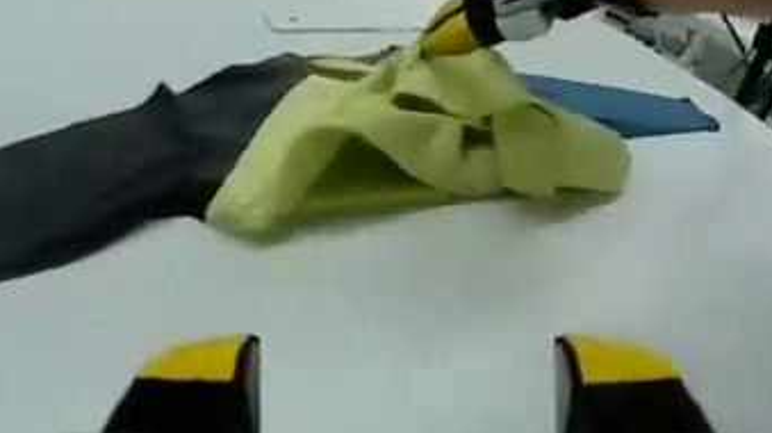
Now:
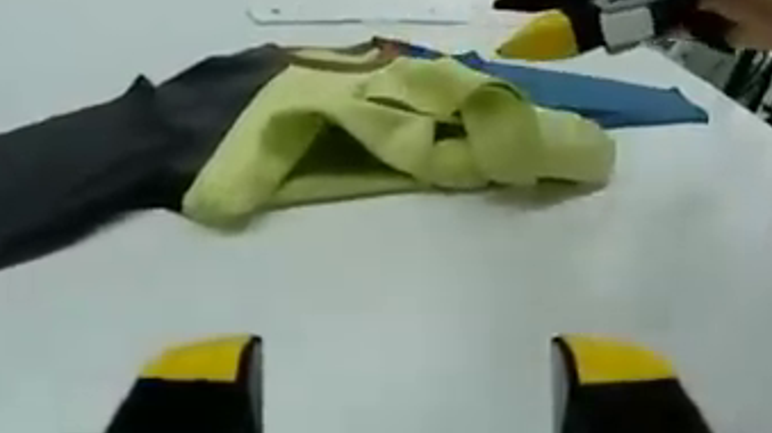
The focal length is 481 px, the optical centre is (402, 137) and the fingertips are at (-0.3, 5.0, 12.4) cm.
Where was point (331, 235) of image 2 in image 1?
[354, 246]
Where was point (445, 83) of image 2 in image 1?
[471, 90]
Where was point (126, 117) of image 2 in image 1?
[148, 125]
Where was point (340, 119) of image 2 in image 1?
[362, 130]
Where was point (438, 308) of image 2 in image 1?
[458, 318]
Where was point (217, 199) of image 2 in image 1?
[241, 209]
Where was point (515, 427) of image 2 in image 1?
out of view
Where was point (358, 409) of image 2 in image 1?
[373, 418]
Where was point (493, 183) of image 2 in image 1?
[512, 192]
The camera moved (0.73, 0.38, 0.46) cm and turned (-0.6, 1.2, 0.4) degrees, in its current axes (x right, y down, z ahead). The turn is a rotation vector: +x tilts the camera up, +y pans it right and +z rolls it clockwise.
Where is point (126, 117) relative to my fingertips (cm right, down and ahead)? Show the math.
Match in image 1: (148, 125)
Lens distortion: too large to triangulate
Depth by eye ≈ 29.6 cm
Right of the camera ≈ -19.3 cm
Down from the camera ≈ -1.4 cm
Offset = (right, down, depth) - fingertips = (-19.3, -1.4, 29.6) - (-0.3, 5.0, 12.4) = (-19.0, -6.4, 17.2) cm
Is that point where the fingertips would close? no
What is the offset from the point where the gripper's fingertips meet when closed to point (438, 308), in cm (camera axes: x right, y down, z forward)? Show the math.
Match in image 1: (458, 318)
Lens distortion: too large to triangulate
Depth by eye ≈ 23.0 cm
Right of the camera ≈ 1.8 cm
Down from the camera ≈ 8.6 cm
Offset = (right, down, depth) - fingertips = (1.8, 8.6, 23.0) - (-0.3, 5.0, 12.4) = (2.1, 3.6, 10.6) cm
Is that point where the fingertips would close? no
